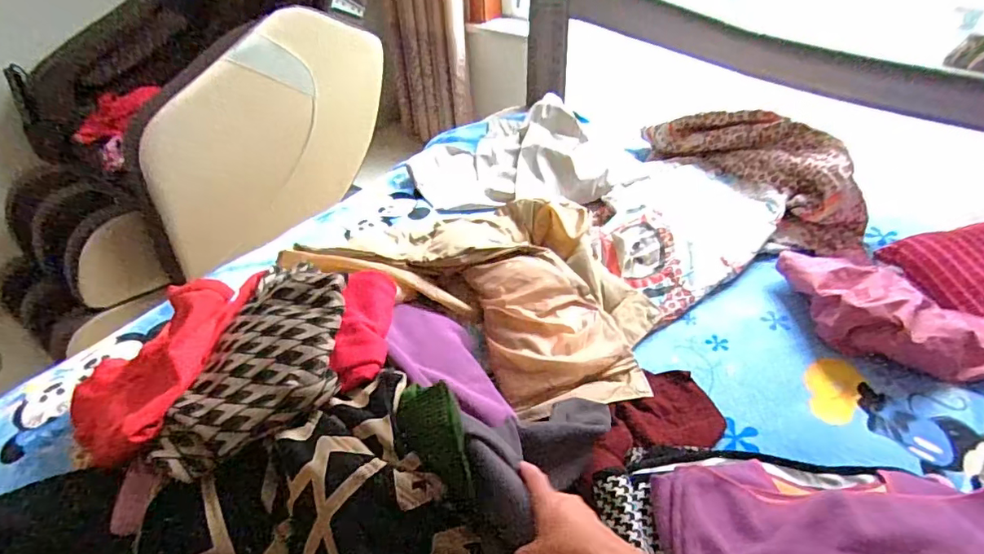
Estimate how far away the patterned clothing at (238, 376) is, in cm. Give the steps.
Edges: (339, 272), (190, 482)
Real size ~ 32.6 cm
Size in pixels = sqrt((339 - 190)**2 + (482 - 272)**2) = 257 px
Focal length ~ 520 px
Distance from the camera = focal length * real size / size in pixels = 520 * 32.6 / 257 = 66.0 cm
